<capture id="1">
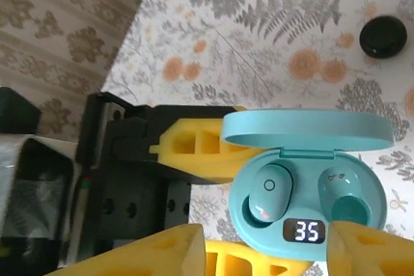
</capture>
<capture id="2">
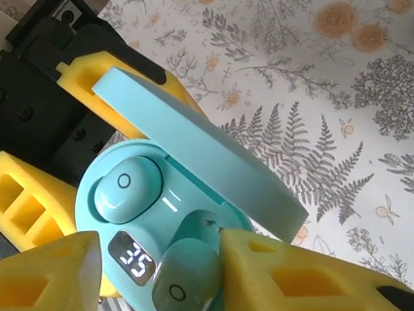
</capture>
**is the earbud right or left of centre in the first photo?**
Right

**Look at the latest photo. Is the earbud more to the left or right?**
Left

